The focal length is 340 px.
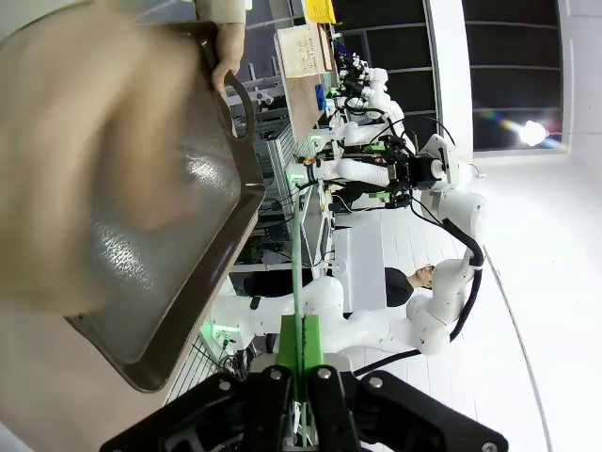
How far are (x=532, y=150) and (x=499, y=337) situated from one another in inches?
148.79

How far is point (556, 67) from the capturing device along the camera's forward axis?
151.89 inches

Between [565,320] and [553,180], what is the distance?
8.351 feet

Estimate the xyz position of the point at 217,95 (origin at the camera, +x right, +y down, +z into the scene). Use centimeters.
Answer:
(-12.6, -20.0, 46.8)

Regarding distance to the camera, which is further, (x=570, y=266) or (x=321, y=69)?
(x=570, y=266)

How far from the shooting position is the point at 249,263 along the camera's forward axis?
2.572 metres

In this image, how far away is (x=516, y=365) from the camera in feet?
7.507

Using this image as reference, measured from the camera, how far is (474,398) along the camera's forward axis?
87.44 inches

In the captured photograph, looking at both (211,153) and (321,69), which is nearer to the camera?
(211,153)

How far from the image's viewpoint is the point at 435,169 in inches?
25.29

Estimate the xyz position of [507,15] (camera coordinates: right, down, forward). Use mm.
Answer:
(3098, -3234, 3708)

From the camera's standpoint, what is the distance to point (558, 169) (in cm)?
414.9

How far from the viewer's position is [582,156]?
401.7 cm

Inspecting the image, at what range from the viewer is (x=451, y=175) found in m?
0.633

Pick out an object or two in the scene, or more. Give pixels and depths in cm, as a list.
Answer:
- dark brown tray (189, 236): 41.1 cm

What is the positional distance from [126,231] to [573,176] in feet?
18.478

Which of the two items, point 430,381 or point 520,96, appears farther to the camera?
point 520,96

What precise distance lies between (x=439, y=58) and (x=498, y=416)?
4702mm
